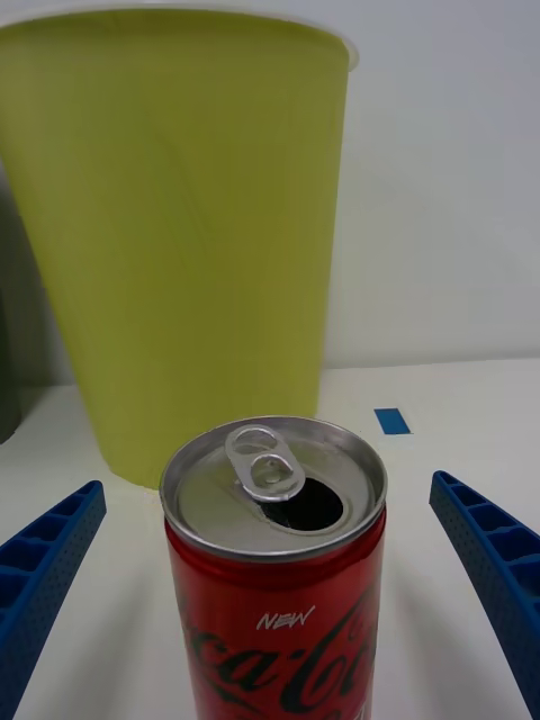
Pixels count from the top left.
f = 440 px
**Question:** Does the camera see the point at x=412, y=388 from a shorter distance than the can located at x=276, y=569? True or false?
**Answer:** False

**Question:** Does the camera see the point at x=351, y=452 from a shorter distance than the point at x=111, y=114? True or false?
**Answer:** True

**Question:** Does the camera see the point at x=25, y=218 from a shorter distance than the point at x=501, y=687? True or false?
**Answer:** False

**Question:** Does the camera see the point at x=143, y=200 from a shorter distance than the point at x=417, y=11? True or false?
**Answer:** True

